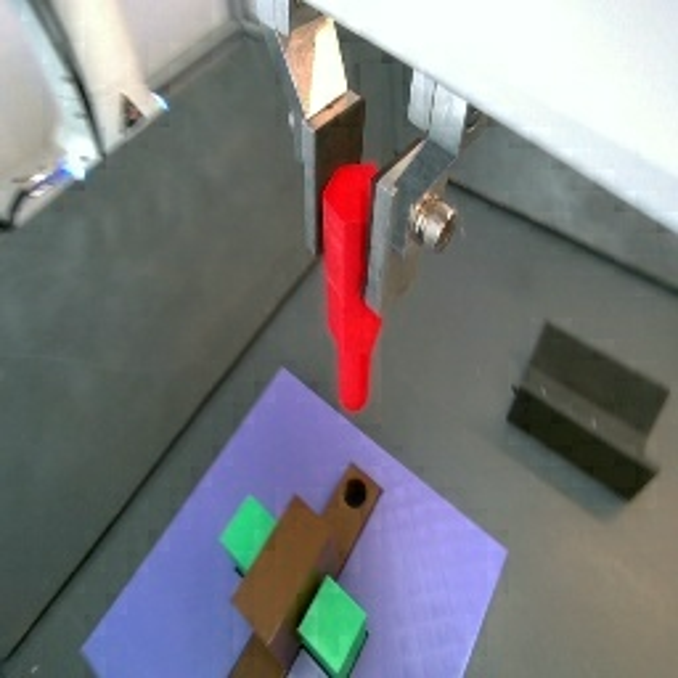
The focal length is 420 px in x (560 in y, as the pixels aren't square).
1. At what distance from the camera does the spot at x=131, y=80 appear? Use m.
~0.507 meters
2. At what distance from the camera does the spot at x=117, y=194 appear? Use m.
~0.409 meters
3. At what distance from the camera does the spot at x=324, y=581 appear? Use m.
~0.274 meters
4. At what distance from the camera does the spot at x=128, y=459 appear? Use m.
~0.407 meters
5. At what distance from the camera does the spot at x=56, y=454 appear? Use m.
~0.371 meters
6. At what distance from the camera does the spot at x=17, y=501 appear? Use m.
~0.351 meters
